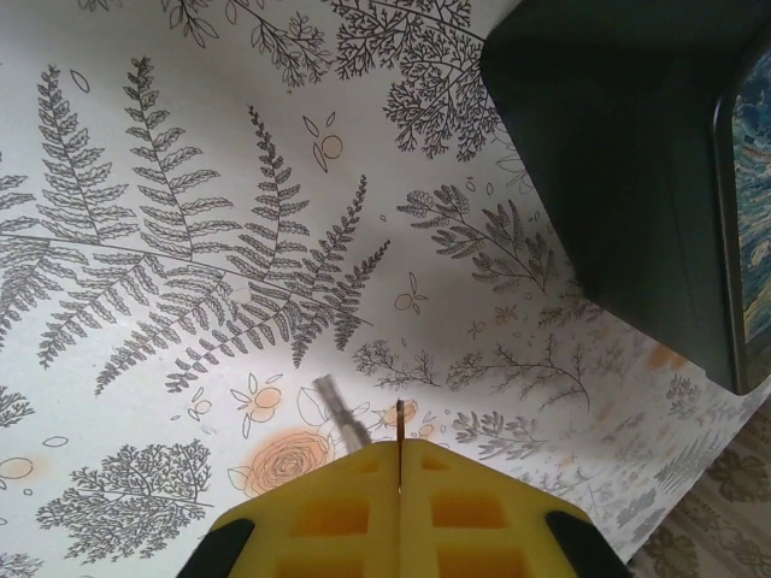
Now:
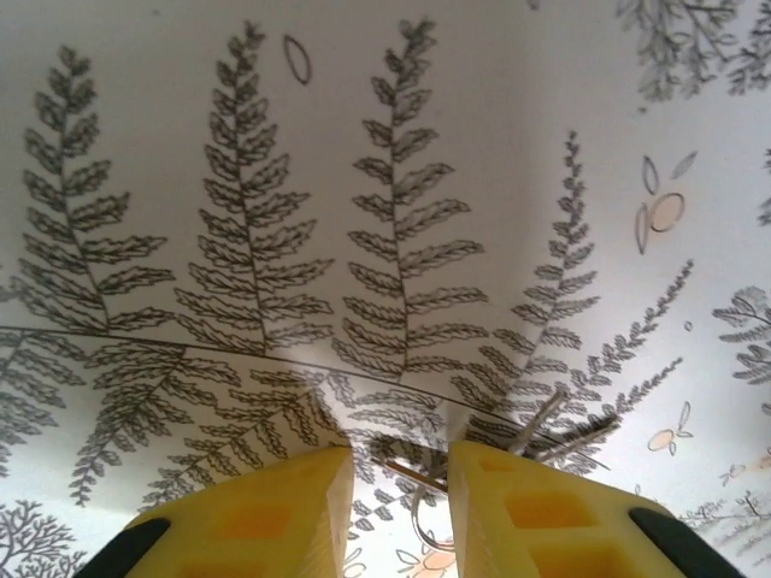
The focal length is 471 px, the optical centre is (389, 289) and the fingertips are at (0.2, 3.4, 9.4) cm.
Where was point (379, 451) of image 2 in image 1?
[192, 309]
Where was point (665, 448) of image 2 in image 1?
[410, 308]
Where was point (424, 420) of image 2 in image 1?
[217, 287]
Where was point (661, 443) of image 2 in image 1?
[405, 304]
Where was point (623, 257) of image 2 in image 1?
[314, 174]
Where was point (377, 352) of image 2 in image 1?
[171, 240]
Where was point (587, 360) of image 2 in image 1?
[318, 243]
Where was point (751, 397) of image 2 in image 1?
[459, 268]
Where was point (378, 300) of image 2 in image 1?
[162, 207]
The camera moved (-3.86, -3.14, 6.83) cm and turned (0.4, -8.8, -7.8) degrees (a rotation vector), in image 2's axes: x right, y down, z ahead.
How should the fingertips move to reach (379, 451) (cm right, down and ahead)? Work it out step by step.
Same point in image 1: (192, 309)
Lens distortion: small
Without the rotation = (192, 309) rotated by (-0.4, 8.8, 7.8) degrees = (271, 290)
Shift in y = 290 - 451 = -161 px
Pixels from centre = 290 - 289 = 1 px
Depth = (focal length × move down - pixels from centre × move ahead) / shift = (471 × (-3.14) - 1 × 6.83) / (-161) = (-1478.94 - 6.83) / (-161) = -1485.77 / (-161) = 9.2 cm
Right of the camera = (x - centre x) × depth / focal length = (379 - 389) × 9.2 / 471 = -0.2 cm
Down from the camera = (y - centre y) × depth / focal length = (451 - 289) × 9.2 / 471 = 3.2 cm
Offset = (right, down, depth) - fingertips = (-0.2, 3.2, 9.2) - (0.2, 3.4, 9.4) = (-0.4, -0.2, -0.2) cm
Between the fingers? yes
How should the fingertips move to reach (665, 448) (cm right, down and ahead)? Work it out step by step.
Same point in image 1: (410, 308)
Lens distortion: small
Without the rotation = (410, 308) rotated by (-0.4, 8.8, 7.8) degrees = (480, 319)
Shift in x = 480 - 665 = -185 px
Pixels from centre = 480 - 389 = 91 px
Depth = (focal length × move right - pixels from centre × move ahead) / shift = (471 × (-3.86) - 91 × 6.83) / (-185) = (-1818.06 - 621.53) / (-185) = -2439.59 / (-185) = 13.2 cm
Right of the camera = (x - centre x) × depth / focal length = (665 - 389) × 13.2 / 471 = 7.7 cm
Down from the camera = (y - centre y) × depth / focal length = (448 - 289) × 13.2 / 471 = 4.5 cm
Offset = (right, down, depth) - fingertips = (7.7, 4.5, 13.2) - (0.2, 3.4, 9.4) = (7.5, 1.1, 3.8) cm
Between the fingers? no
